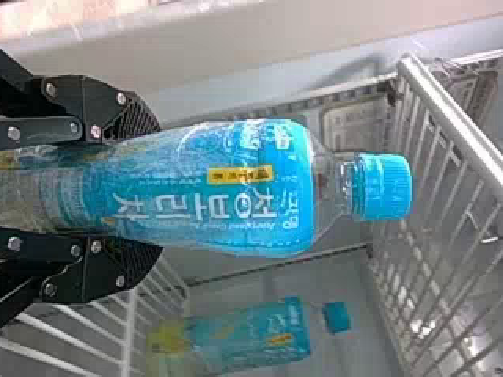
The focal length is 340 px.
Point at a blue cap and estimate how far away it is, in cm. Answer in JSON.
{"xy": [382, 175], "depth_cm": 11.4}
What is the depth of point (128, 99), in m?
0.149
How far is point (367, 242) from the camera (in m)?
0.497
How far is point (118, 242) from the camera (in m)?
0.135
